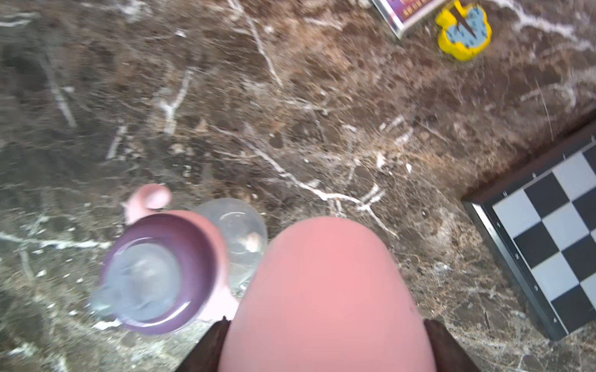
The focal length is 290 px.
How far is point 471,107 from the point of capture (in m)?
0.291

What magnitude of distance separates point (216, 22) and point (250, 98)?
0.091m

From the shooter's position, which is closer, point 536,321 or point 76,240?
point 536,321

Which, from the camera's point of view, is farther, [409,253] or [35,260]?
[35,260]

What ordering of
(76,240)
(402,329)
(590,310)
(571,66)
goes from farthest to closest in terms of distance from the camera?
(76,240) > (571,66) > (590,310) > (402,329)

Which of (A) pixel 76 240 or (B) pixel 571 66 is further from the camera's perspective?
(A) pixel 76 240

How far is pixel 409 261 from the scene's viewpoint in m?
0.301

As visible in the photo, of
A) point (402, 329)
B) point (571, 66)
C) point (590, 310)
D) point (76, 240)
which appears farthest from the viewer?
point (76, 240)

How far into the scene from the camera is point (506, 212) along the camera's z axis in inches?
10.27

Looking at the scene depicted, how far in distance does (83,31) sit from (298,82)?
255 mm

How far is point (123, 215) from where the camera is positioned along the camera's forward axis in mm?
343

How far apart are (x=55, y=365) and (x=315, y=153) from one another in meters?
0.358

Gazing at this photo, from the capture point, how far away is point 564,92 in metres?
0.278

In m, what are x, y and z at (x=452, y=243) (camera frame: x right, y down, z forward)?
(0.163, 0.056, 0.295)

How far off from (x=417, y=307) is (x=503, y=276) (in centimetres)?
9.4

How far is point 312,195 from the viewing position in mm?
315

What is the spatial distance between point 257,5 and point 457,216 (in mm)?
307

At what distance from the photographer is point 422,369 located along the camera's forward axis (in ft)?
0.222

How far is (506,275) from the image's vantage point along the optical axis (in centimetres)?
28.7

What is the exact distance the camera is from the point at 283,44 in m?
0.318

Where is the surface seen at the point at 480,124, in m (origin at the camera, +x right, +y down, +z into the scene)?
(0.195, -0.061, 0.290)

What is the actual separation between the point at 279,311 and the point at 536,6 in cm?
39.3

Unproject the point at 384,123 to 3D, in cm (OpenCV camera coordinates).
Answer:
(9.4, -6.3, 30.4)
